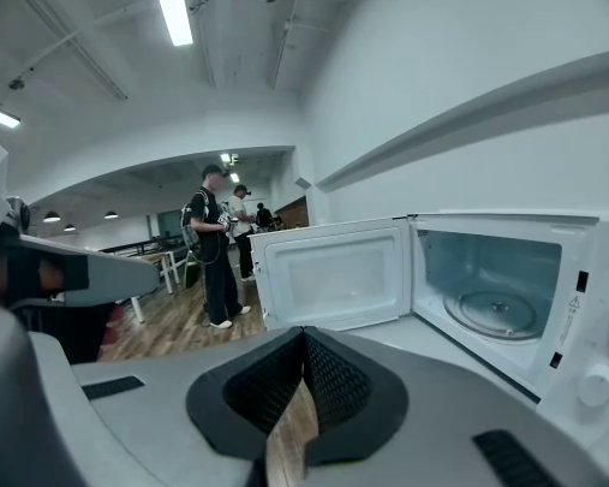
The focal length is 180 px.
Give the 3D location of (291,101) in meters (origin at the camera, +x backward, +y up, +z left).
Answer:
(-2.482, 2.295, 0.217)

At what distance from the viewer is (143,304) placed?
2.369 m

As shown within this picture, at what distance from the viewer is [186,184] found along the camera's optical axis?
394.3 centimetres

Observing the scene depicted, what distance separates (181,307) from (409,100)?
3.367 metres

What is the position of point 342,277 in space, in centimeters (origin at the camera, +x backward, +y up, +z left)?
(-38.9, -7.4, -8.3)

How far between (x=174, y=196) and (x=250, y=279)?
2.900m

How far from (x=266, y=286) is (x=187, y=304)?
2.749m

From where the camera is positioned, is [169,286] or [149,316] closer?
[149,316]

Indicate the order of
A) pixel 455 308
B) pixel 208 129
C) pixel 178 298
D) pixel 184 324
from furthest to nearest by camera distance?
pixel 178 298
pixel 208 129
pixel 184 324
pixel 455 308

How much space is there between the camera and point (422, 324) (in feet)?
1.213

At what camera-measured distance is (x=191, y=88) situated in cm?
195.9

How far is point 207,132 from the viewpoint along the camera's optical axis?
217.8 centimetres

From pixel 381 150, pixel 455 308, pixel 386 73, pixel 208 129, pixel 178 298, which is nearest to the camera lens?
pixel 455 308

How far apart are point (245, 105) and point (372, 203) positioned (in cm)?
239.6

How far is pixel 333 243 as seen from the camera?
367 millimetres

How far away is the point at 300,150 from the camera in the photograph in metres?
2.603

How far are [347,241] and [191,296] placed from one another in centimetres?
320.8

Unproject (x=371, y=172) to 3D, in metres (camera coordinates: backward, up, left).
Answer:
(-1.592, 0.668, -0.637)

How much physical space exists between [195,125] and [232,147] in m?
0.660

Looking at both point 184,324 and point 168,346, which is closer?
point 168,346

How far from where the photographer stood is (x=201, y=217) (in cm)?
159.4

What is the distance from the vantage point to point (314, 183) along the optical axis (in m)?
2.659

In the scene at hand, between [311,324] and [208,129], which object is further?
[208,129]
